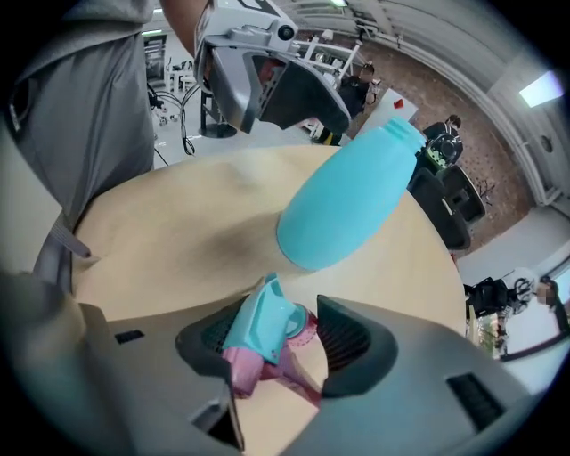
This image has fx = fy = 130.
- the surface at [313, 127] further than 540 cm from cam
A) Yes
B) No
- B)
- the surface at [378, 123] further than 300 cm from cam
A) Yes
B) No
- B)
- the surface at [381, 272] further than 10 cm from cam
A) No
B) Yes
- B)
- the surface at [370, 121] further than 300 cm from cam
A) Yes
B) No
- B)
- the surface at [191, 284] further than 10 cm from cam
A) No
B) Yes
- B)
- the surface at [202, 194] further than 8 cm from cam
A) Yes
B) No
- A)
